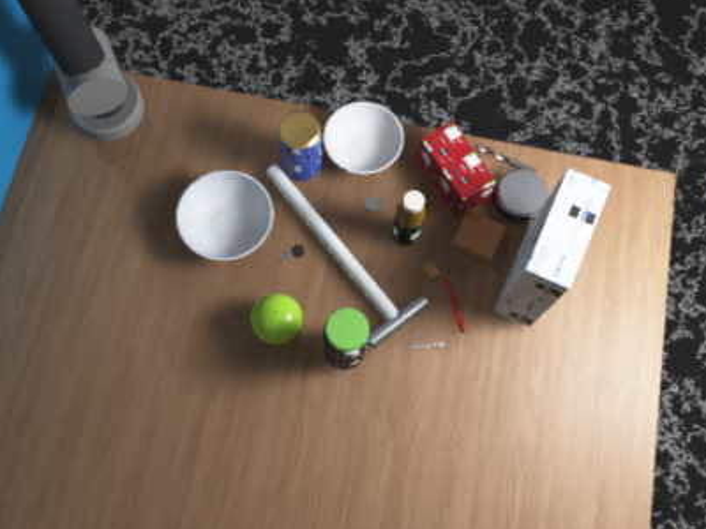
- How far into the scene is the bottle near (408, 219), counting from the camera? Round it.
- about 1.13 m
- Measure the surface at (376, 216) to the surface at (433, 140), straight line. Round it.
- about 0.15 m
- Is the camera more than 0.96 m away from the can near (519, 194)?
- yep
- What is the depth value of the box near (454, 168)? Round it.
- about 1.20 m
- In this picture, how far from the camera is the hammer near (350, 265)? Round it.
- about 1.19 m
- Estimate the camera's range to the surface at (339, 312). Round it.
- about 1.05 m
